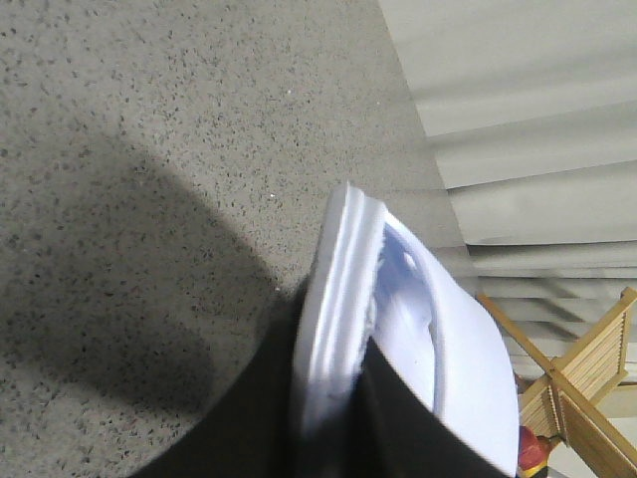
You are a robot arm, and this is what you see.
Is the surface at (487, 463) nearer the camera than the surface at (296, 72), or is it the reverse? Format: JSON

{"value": "surface at (487, 463)"}

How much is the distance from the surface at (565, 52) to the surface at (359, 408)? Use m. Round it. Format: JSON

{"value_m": 0.60}

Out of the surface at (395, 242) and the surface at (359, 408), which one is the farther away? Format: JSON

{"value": "surface at (395, 242)"}

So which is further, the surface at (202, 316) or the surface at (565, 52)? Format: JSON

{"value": "surface at (565, 52)"}

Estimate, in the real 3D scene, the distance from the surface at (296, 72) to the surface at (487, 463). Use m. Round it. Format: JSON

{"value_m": 0.33}

